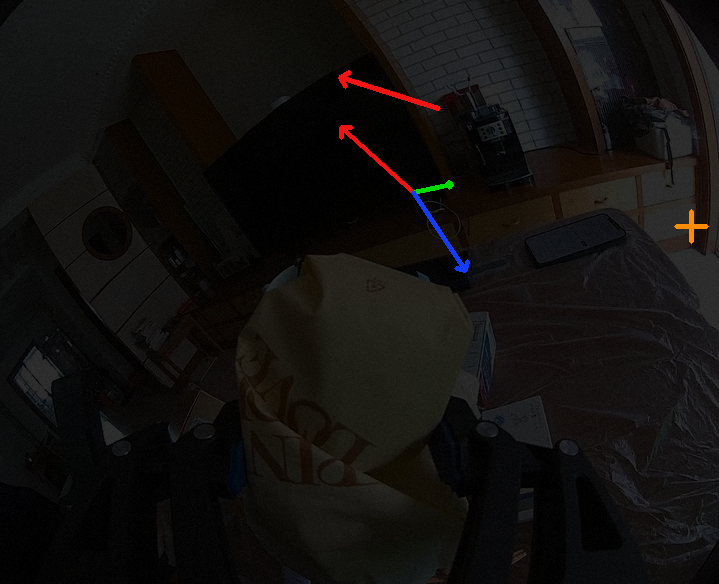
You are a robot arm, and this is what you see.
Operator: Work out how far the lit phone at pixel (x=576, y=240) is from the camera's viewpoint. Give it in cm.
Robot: I'd estimate 28.9 cm.
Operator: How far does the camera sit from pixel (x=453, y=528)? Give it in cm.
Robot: Roughly 7.0 cm from the viewpoint.
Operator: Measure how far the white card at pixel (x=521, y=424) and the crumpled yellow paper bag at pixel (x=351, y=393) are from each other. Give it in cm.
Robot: Roughly 16.6 cm.
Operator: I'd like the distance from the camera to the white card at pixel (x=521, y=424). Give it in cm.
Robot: The depth is 17.2 cm.
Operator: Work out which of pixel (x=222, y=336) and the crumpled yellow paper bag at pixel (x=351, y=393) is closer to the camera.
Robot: The crumpled yellow paper bag at pixel (x=351, y=393) is closer.
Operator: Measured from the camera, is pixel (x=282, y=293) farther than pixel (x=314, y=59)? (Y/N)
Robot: N
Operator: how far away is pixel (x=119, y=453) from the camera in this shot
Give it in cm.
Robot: It's roughly 5.1 cm from the lens.
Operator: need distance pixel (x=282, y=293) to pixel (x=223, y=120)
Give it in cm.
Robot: My estimate is 217.2 cm.
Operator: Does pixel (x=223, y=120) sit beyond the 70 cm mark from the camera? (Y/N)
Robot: Y
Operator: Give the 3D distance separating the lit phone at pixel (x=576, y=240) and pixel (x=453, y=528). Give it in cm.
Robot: Roughly 35.2 cm.
